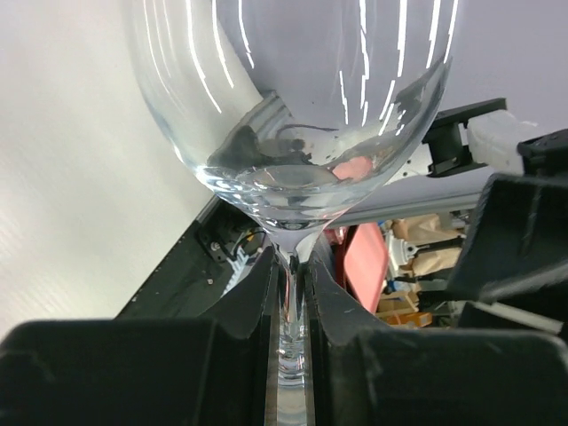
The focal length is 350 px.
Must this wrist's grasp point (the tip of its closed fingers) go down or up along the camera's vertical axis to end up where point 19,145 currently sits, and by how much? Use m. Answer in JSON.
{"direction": "up", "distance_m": 0.081}

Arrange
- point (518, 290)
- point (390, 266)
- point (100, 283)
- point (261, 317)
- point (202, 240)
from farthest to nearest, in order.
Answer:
point (390, 266) → point (202, 240) → point (100, 283) → point (518, 290) → point (261, 317)

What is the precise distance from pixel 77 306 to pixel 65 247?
0.059m

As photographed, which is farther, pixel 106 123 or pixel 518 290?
pixel 106 123

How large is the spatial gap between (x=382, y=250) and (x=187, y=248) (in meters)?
0.847

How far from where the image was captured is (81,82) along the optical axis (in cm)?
37.4

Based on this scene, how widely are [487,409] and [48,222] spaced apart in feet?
1.251

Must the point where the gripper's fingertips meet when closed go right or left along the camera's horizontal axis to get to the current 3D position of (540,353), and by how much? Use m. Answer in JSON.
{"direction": "right", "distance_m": 0.022}

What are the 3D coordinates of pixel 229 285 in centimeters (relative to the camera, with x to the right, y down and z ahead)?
(-9.3, 11.3, 54.6)

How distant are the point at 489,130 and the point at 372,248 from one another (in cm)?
70.0

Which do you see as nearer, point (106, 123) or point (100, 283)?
point (100, 283)

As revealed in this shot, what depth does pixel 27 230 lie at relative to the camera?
0.306 m

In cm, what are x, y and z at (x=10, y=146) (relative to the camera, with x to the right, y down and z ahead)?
(-24.7, -5.9, 30.4)

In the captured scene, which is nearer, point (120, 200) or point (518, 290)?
point (518, 290)

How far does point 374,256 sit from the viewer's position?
1110 millimetres

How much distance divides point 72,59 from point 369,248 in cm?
90.3

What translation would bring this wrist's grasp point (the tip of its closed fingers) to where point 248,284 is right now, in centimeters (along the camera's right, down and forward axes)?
(-1.3, 0.2, -4.7)

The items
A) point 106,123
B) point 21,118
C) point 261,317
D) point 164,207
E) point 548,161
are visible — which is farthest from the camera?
point 164,207

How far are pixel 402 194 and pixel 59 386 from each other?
847 millimetres

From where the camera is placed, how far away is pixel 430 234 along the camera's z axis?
138.2cm

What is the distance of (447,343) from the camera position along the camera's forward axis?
3.2 cm

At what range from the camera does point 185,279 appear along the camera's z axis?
46.5cm

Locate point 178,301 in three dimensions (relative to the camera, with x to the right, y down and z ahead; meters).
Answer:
(-0.143, 0.114, 0.449)

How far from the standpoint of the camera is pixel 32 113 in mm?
325

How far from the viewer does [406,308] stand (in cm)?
318.3

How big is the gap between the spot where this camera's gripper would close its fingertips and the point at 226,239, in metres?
0.412

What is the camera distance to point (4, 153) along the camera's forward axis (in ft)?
0.983
